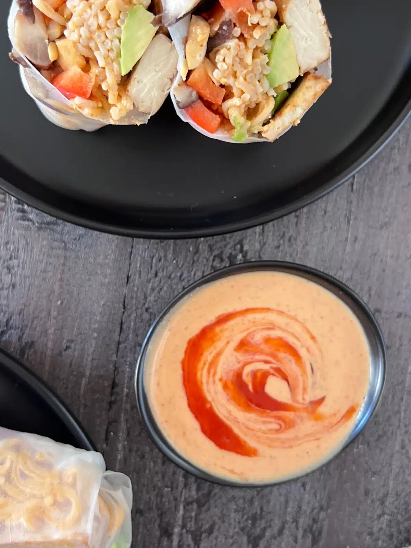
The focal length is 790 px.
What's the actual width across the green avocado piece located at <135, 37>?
0.9 cm or so.
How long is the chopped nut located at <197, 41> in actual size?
About 1.7 cm, I think.
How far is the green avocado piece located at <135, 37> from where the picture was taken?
I'd estimate 24.8 cm.
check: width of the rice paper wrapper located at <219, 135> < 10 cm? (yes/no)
yes
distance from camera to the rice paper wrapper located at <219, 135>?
About 26.6 cm.
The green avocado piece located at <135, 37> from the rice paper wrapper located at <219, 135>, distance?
4.2 cm or so.
